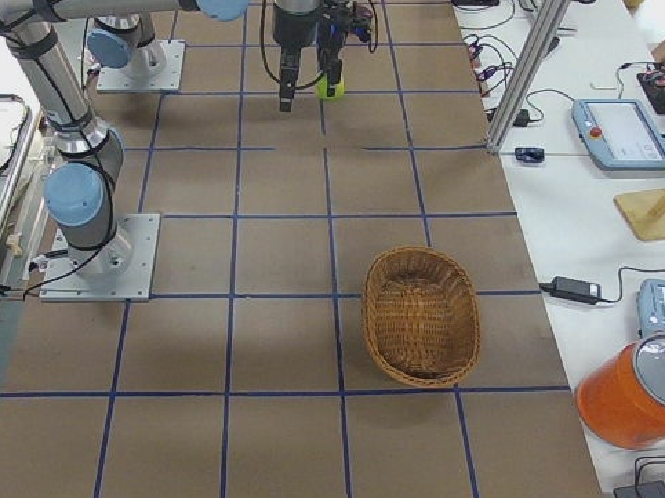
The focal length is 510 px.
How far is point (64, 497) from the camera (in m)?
0.962
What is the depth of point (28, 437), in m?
1.019
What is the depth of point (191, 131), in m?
1.460
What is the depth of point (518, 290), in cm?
118.3
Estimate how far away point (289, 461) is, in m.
0.996
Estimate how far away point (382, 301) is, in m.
1.153
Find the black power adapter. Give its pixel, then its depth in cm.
(560, 287), 125.9 cm
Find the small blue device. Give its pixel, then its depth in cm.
(523, 153), 149.2 cm
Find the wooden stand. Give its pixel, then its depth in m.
(653, 214), 1.371 m
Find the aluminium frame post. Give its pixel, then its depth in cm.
(544, 26), 110.4 cm
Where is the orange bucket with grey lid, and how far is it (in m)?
(651, 388), 0.923 m
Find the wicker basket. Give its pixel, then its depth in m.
(421, 312), 1.136 m
